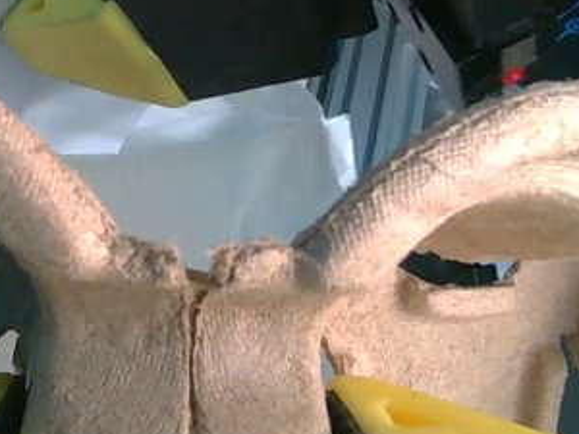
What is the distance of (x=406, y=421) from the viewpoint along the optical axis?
83 mm

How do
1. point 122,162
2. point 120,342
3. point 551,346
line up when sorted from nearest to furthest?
point 120,342, point 551,346, point 122,162

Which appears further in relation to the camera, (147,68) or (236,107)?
(236,107)

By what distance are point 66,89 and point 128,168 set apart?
36 mm

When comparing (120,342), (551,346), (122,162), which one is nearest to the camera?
(120,342)

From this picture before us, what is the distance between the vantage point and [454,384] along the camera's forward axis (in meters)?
0.12

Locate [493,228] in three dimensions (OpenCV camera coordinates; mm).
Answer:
(23, 1, 93)

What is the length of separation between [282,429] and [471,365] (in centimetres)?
5.2

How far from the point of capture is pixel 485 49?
0.452 feet

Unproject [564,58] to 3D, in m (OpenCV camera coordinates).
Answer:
(0.247, -0.146, 0.720)

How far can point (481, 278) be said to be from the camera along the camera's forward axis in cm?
11.4

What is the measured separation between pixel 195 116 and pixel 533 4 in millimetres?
102

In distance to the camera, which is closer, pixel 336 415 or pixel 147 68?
pixel 336 415

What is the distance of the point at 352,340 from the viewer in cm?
10.4

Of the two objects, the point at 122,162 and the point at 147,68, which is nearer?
the point at 147,68

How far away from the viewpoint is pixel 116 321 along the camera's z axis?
7.0 cm

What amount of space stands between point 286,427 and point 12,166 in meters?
0.04

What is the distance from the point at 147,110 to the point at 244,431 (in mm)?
138

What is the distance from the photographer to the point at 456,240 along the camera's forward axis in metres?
0.10

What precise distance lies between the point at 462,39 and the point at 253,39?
0.04 metres

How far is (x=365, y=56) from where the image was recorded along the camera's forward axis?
2.160ft

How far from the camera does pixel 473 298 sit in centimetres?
11.3

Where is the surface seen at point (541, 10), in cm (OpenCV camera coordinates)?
(4.2, -3.5, 13.1)
